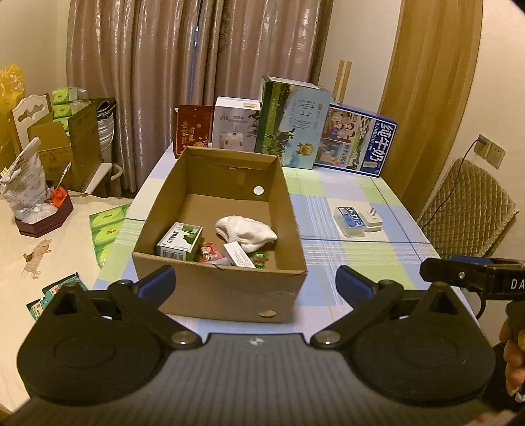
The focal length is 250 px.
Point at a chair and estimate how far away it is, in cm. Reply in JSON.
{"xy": [466, 210], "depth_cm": 76.3}
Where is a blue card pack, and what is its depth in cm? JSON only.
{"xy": [349, 218], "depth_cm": 57.0}
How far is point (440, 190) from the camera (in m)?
0.925
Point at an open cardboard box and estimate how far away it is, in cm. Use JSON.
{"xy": [217, 288], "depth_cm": 29.1}
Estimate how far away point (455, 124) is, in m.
0.833
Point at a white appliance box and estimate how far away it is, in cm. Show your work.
Position in the image: (235, 125)
Endpoints: (213, 121), (257, 127)
Apparent size = sqrt((257 - 213)**2 + (127 - 121)**2) = 44 px
Real size ~ 13.2 cm
Depth = focal length * real size / apparent size = 250 * 13.2 / 44 = 75.0 cm
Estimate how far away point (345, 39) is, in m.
1.030
